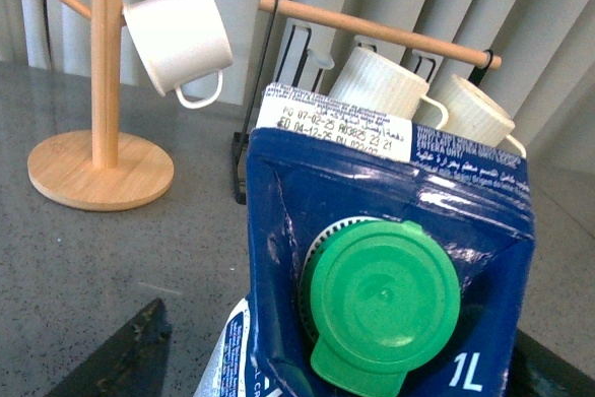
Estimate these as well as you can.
If the image is revealed gradually from the bottom up, which of the small white cup @ x=178, y=39 or the wooden mug tree @ x=96, y=123 appears first?
Answer:
The wooden mug tree
If pixel rows were numbered from the bottom of the photo upward, which of the small white cup @ x=178, y=39 or the wooden mug tree @ x=96, y=123 would sit on a lower-numbered row?
Answer:
The wooden mug tree
A puck slides from the wooden mug tree @ x=96, y=123 horizontally toward the left border of the image. Will it go over the image's central vertical line?
Answer:
No
